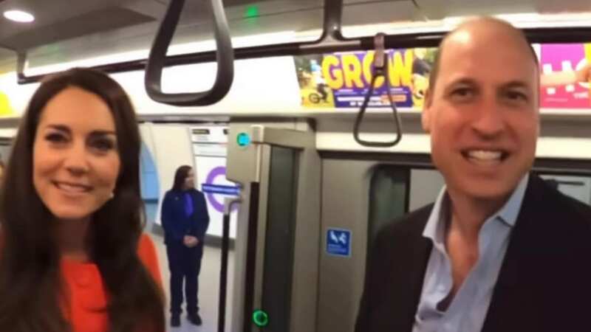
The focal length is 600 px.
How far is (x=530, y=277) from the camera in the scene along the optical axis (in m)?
1.07

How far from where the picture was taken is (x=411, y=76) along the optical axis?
298cm

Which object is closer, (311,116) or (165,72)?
(311,116)

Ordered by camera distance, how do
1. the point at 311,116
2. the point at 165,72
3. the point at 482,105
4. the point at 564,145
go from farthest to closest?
1. the point at 165,72
2. the point at 311,116
3. the point at 564,145
4. the point at 482,105

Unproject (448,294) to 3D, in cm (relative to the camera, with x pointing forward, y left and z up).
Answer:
(117, -30, -25)

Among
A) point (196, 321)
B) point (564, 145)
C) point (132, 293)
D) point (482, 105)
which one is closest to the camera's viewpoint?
point (482, 105)

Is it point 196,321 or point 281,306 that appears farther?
point 196,321

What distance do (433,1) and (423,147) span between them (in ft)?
2.61

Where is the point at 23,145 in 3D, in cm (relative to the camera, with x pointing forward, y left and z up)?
(138, 62, 5)

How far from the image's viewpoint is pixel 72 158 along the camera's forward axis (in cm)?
128

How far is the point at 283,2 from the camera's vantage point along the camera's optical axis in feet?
8.30

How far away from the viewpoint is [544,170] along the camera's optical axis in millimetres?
2830

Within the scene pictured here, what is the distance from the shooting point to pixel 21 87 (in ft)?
17.2

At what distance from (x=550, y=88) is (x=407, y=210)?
0.96 m

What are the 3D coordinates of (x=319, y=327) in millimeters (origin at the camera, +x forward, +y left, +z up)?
(3475, -139, -940)

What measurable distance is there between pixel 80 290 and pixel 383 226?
729 mm

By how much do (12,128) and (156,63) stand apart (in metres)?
5.10

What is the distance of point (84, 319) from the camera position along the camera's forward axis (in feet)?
4.48

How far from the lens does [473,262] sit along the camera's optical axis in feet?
3.84

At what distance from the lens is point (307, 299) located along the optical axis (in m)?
3.45

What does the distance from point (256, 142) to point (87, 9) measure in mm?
997

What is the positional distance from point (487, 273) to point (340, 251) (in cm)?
228
